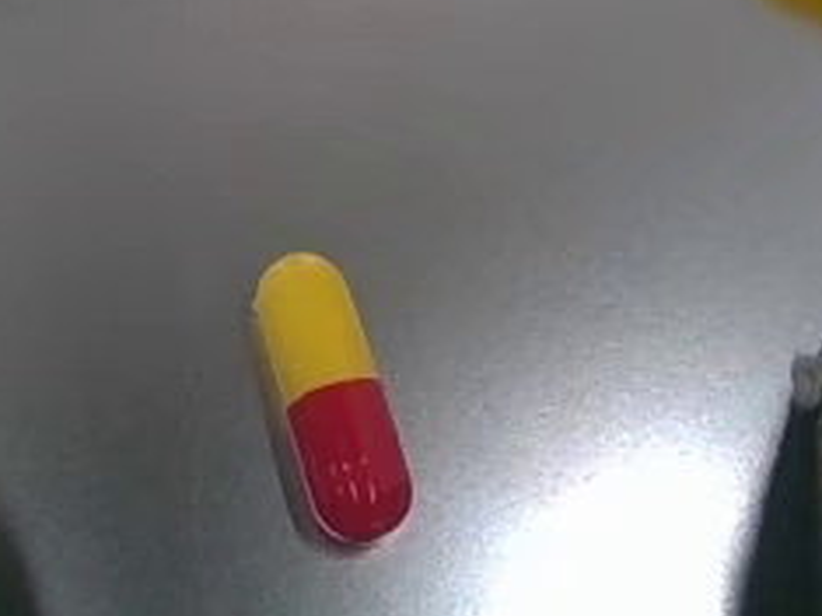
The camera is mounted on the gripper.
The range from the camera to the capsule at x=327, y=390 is 0.099 m.
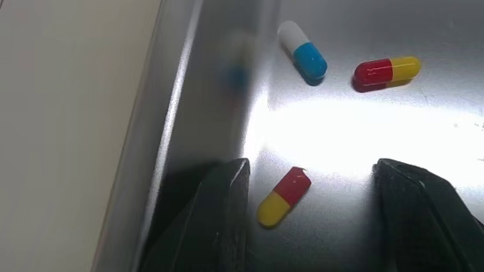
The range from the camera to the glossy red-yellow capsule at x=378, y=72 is 0.105 m.
